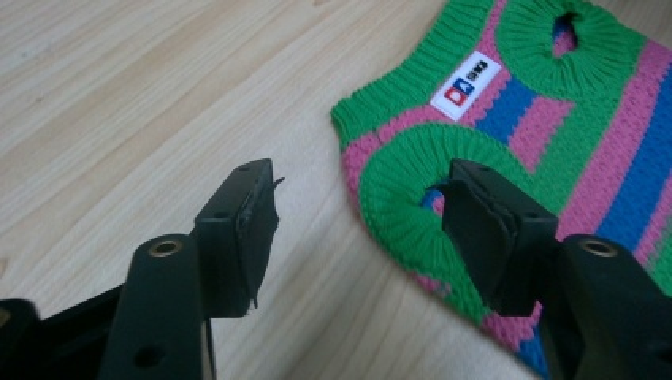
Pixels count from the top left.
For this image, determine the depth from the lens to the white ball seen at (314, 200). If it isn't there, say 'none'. none
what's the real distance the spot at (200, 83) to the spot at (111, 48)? 50 mm.
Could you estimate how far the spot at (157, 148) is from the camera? 143 mm.
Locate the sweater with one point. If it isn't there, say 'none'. (555, 119)
